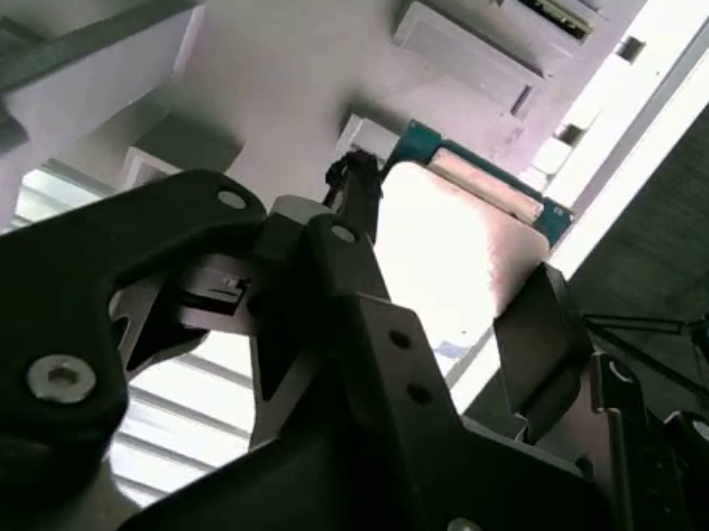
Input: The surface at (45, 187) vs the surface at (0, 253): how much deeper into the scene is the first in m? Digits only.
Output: 0.217
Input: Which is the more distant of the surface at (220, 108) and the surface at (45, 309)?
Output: surface at (220, 108)
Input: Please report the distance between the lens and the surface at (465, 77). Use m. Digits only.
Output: 0.226
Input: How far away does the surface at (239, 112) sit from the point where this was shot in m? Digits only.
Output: 0.260
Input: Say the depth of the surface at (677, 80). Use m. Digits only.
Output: 0.236
